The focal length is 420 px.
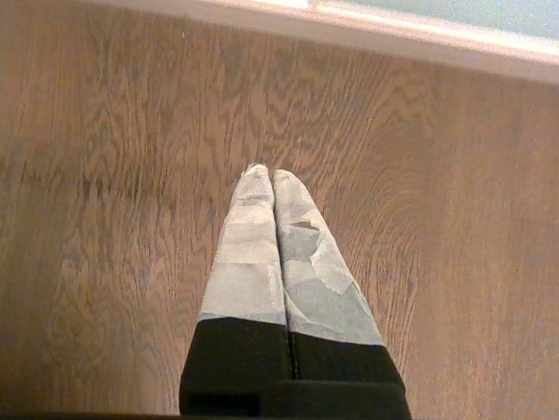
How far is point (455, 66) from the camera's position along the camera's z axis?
0.67m

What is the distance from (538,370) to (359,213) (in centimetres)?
36.2

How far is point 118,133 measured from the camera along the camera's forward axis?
1.899ft

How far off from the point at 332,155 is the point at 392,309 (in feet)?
0.80

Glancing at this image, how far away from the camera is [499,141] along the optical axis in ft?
2.23

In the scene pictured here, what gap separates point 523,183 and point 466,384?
0.32 metres

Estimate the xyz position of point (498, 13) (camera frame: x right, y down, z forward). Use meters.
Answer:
(0.272, -0.247, 0.546)

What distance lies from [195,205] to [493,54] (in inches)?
19.20

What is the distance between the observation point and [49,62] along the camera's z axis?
56.6 cm

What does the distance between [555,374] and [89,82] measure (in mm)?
827

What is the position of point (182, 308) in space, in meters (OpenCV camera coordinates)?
(-0.140, 0.141, 0.583)

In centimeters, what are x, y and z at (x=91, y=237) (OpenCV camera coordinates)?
(-27.0, 4.0, 56.6)

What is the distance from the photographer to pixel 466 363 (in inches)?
25.76

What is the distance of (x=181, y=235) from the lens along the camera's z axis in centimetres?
58.8

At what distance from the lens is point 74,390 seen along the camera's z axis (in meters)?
0.55

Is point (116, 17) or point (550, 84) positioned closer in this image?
point (116, 17)

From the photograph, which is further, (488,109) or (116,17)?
(488,109)

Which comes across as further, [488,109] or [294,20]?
[488,109]

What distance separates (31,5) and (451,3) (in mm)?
581

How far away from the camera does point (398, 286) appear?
64.1 cm

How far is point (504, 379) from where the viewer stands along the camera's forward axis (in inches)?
26.12
